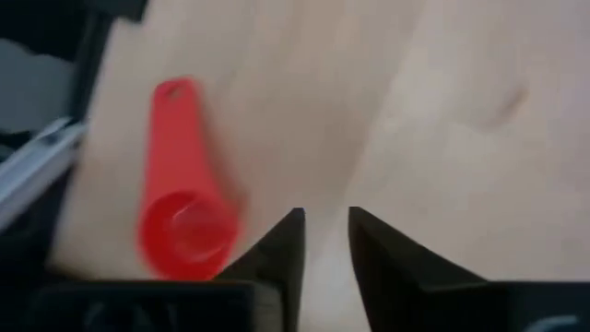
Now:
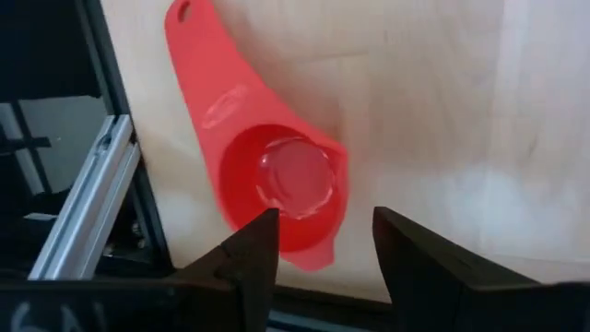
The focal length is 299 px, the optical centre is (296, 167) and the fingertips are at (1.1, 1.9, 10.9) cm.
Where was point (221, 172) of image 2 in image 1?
[151, 210]
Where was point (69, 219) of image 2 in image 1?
out of view
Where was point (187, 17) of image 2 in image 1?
[174, 95]
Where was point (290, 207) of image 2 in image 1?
[185, 251]
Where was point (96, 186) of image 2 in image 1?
[28, 173]
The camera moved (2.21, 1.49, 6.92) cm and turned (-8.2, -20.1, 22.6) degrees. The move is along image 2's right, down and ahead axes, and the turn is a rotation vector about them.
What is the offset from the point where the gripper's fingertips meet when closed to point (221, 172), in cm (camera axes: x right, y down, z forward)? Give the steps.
Match in image 1: (151, 210)
Lens distortion: small
With the camera's turn undone = (151, 210) rotated by (8.2, 20.1, -22.6) degrees = (281, 193)
Shift in x = 281 - 221 = 60 px
Pixels from centre = 281 - 296 = -15 px
Depth = (focal length * move right - pixels from centre * move ahead) / shift = (299 * 2.21 - (-15) * 6.92) / 60 = (660.79 - (-103.8)) / 60 = 764.59 / 60 = 12.7 cm
Right of the camera = (x - centre x) * depth / focal length = (221 - 296) * 12.7 / 299 = -3.2 cm
Down from the camera = (y - centre y) * depth / focal length = (172 - 167) * 12.7 / 299 = 0.2 cm
From the fingertips = (right, down, depth) - fingertips = (-3.2, 0.2, 12.7) - (1.1, 1.9, 10.9) = (-4.3, -1.7, 1.8) cm
If I closed now, would that point be between the fingertips? no
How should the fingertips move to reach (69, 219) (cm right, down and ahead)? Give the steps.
Match in image 1: out of view, so can't triangulate
Depth by eye: about 15.8 cm
Right of the camera: about -12.2 cm
Down from the camera: about 2.8 cm
From the fingertips = (right, down, depth) - fingertips = (-12.2, 2.8, 15.8) - (1.1, 1.9, 10.9) = (-13.3, 0.9, 4.9) cm
If I closed now, would that point be between the fingertips? no
